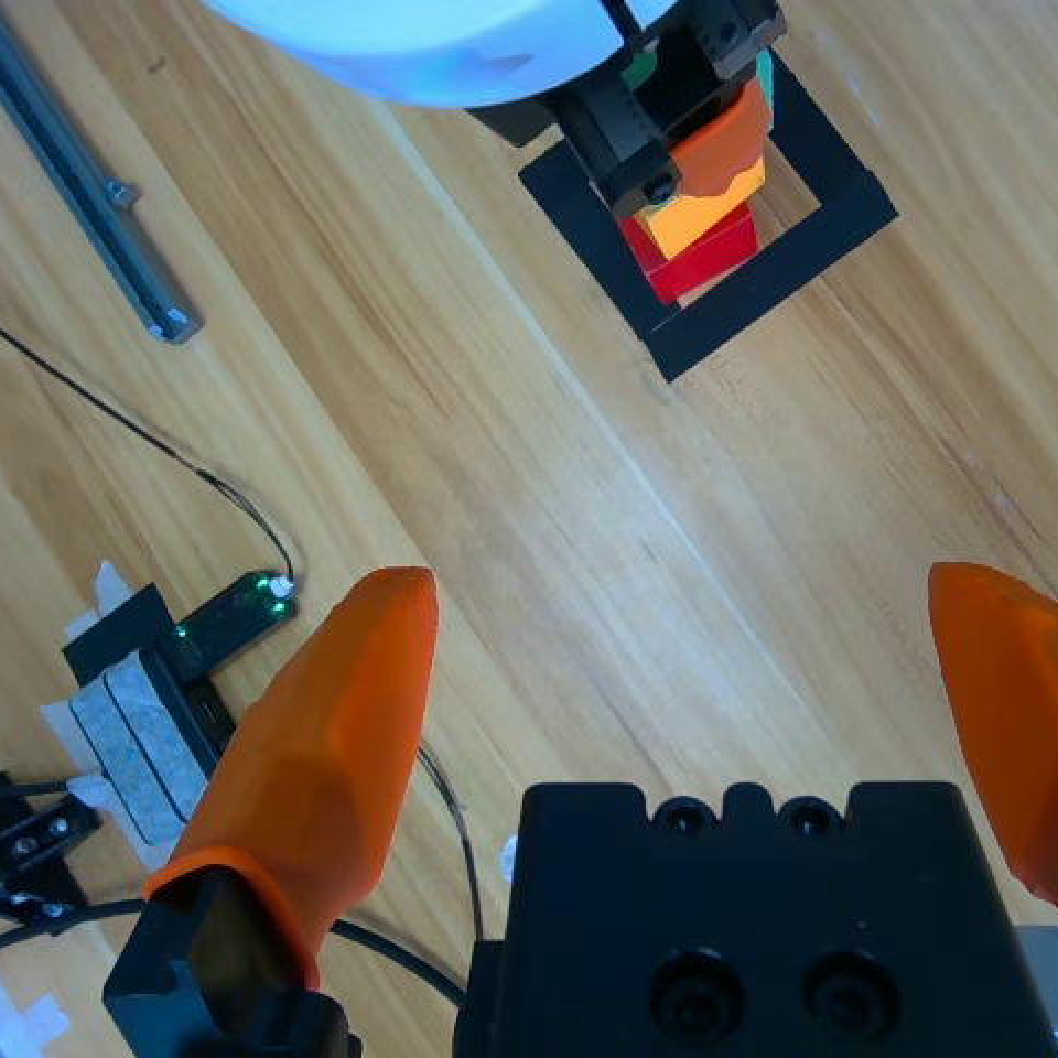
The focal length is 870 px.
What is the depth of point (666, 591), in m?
0.328
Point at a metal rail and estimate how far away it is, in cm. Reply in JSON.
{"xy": [78, 179], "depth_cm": 34.9}
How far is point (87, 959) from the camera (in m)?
0.378
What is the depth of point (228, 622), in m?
0.346
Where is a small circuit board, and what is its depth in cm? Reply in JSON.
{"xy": [234, 616], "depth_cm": 34.5}
